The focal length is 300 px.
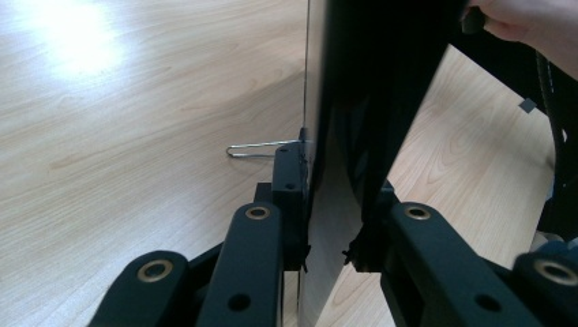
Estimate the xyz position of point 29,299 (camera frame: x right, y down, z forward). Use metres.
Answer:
(-0.162, 0.085, 0.183)

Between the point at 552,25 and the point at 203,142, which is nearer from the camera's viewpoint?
the point at 203,142

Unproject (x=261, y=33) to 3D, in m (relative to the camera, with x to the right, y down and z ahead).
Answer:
(-0.038, -0.179, 0.405)

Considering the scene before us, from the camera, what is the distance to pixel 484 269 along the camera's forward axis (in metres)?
0.06

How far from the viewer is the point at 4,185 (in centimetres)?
21.4

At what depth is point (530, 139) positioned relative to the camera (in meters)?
0.46

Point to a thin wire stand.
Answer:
(263, 147)

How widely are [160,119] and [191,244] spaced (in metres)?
0.13

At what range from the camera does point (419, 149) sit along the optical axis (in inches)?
14.51

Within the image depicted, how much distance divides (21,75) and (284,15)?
0.33 meters

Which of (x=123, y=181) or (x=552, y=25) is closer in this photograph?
(x=123, y=181)

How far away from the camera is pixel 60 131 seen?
9.75 inches

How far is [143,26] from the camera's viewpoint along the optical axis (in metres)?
0.35

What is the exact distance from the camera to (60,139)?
244mm

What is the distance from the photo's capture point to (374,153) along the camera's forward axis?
57 millimetres

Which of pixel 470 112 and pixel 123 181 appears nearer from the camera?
pixel 123 181

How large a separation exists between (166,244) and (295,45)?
12.27 inches

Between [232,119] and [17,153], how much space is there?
17.6cm
